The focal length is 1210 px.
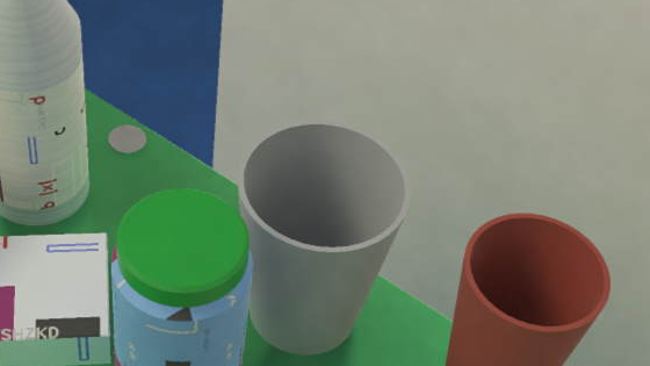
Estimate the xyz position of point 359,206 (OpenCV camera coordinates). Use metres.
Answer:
(0.019, 0.013, 0.671)

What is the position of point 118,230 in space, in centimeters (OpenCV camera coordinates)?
(-9.3, 2.1, 54.5)

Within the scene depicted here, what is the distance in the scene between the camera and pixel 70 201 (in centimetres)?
71.7

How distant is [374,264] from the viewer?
0.619 meters

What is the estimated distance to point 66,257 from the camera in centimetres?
67.0

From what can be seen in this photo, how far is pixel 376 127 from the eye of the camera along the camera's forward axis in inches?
46.35

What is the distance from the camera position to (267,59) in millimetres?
1216

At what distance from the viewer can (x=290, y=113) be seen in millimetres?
1244

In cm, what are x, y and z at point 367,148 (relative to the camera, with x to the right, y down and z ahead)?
(2.2, -1.8, 64.6)

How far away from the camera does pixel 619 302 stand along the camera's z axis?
3.672ft

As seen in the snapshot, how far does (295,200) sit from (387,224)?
0.060 metres

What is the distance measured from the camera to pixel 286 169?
65.9 cm

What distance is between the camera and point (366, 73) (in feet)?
3.746
